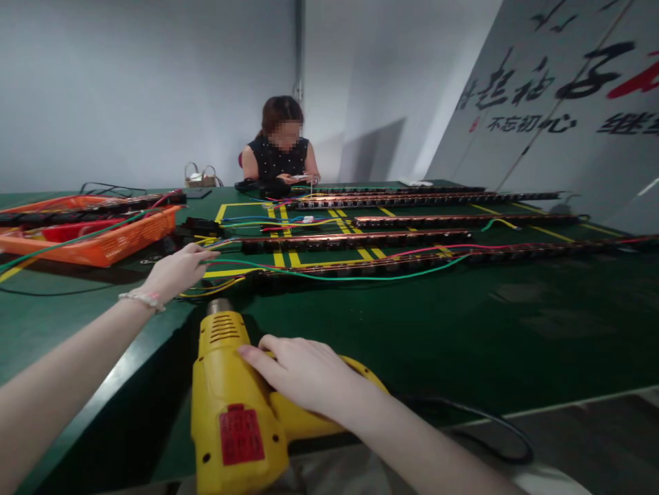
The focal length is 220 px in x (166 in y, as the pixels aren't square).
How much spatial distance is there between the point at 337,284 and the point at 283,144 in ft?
3.204

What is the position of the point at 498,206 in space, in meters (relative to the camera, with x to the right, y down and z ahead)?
(0.666, -0.220, 0.978)

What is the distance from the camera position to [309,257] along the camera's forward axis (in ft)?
1.728

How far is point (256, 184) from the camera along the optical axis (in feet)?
2.853

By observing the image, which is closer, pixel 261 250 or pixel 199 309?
pixel 199 309

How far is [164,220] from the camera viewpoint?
531mm

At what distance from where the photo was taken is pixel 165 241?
1.557ft

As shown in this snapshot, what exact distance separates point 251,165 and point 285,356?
124.0 cm

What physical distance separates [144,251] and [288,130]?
91.8 centimetres

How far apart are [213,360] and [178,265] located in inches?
7.01

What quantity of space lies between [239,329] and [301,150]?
123.9 centimetres

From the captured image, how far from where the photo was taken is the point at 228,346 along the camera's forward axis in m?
0.231

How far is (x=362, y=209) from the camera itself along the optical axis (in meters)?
0.857

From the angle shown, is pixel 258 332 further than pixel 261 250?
No

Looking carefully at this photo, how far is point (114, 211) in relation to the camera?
511mm

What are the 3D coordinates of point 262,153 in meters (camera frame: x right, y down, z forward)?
(-0.365, -0.677, 1.156)

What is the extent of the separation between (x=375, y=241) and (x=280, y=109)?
87.5 centimetres

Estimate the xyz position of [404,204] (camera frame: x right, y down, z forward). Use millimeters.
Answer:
(281, -223, 896)

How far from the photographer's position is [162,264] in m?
0.297

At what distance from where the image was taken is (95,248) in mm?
385
